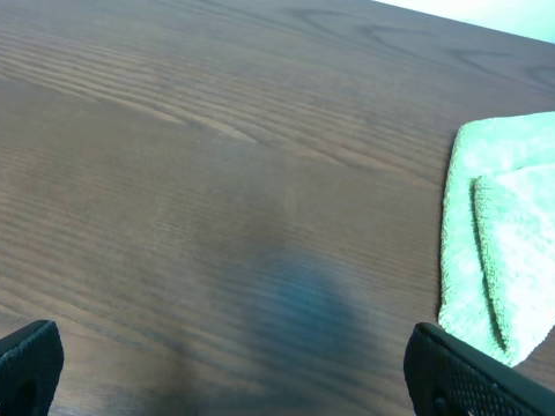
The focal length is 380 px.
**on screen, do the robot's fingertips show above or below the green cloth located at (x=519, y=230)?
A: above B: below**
B

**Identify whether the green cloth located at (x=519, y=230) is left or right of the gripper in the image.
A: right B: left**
A

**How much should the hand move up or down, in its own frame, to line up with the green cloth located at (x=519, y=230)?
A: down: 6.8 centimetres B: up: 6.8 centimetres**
A

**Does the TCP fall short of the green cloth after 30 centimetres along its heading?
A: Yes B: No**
B

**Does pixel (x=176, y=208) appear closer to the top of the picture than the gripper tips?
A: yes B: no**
A

